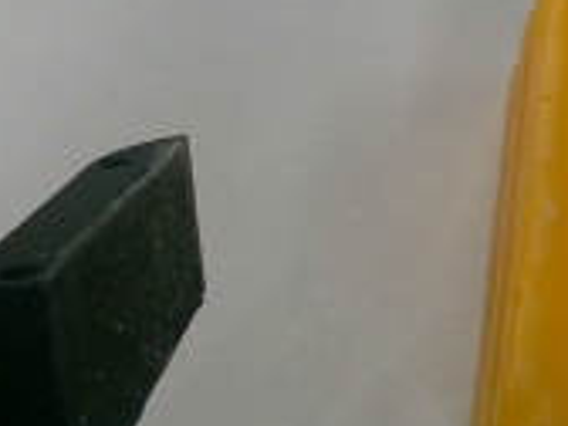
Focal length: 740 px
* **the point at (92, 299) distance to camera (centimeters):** 8.3
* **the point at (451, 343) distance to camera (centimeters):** 19.5
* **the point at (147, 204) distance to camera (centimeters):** 9.4
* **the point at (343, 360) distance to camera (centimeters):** 19.9
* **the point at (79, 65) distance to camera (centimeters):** 24.2
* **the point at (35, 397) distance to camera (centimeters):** 7.9
